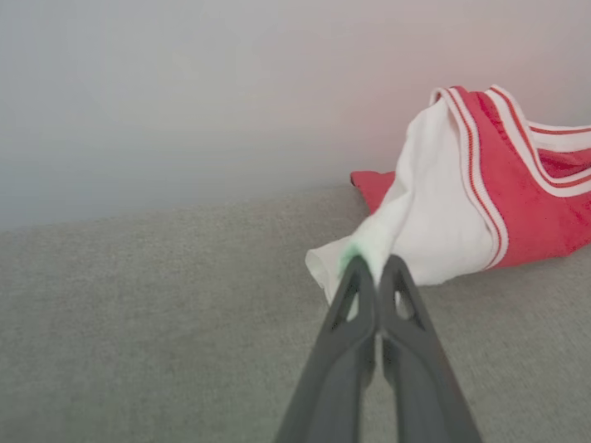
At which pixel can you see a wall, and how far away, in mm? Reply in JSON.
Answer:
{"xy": [143, 37], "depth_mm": 286}

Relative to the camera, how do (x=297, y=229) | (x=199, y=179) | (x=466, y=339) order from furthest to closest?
(x=199, y=179) → (x=297, y=229) → (x=466, y=339)

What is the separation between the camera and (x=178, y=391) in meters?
0.218

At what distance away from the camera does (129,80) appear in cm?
31.2

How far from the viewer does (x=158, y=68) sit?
30.4 cm

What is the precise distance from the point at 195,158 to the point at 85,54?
0.363 ft

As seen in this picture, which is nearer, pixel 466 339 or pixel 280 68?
pixel 466 339

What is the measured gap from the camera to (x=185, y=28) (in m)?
0.281

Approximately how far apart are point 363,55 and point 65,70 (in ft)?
0.674

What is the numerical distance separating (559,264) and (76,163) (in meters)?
0.384

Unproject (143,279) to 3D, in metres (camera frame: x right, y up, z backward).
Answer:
(-0.088, -0.034, -0.266)

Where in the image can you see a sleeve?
(425, 218)

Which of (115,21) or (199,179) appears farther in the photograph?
(199,179)

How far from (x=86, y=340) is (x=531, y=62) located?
0.371 m

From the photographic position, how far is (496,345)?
0.720 ft

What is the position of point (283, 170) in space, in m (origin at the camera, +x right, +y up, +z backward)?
(-0.011, 0.048, -0.393)

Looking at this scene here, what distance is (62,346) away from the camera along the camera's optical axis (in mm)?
240

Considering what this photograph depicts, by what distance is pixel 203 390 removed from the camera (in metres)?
0.218

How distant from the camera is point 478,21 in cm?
27.9
